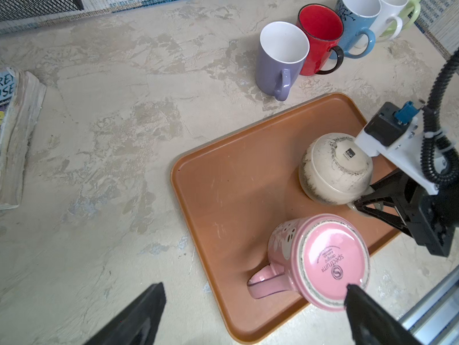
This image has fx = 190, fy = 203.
[request] Which way must the camera pan, left or right, for the pink mug at <318, 255> to arrive at the middle of the frame?
[reply] right
[request] If you slide a card upward over the picture from the bottom, which of the pink mug at <318, 255> or the red mug at <320, 22> disappears sooner?
[reply] the pink mug
